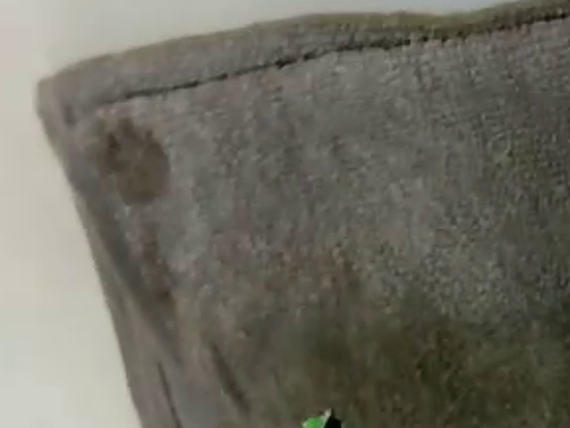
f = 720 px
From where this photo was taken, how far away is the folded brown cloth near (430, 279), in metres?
The folded brown cloth near (430, 279) sits about 0.147 metres away.
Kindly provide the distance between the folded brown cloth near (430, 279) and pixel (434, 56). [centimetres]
My estimate is 4.6 centimetres.
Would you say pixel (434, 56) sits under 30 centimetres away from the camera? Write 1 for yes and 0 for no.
1
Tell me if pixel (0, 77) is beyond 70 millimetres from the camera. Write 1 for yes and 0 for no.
1
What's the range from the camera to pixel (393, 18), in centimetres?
It's about 13.7 centimetres away.
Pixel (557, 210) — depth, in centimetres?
About 13.4 centimetres.
